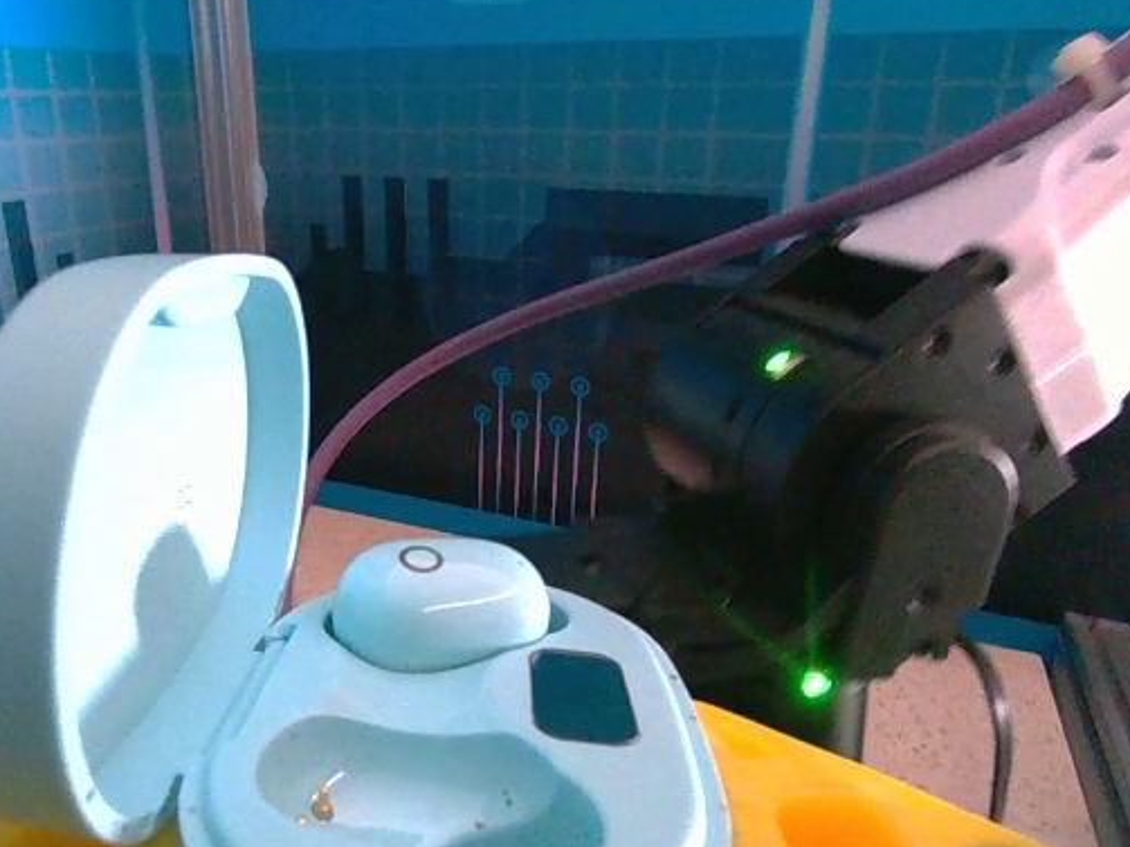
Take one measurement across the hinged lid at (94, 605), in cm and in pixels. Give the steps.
Real size ≈ 3.7 cm
Edges: (45, 824), (174, 256)
Size in pixels = √((174 − 45)² + (824 − 256)²) = 582 px
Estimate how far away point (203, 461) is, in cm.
8.4
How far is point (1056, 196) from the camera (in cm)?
18.1
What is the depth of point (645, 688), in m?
0.073
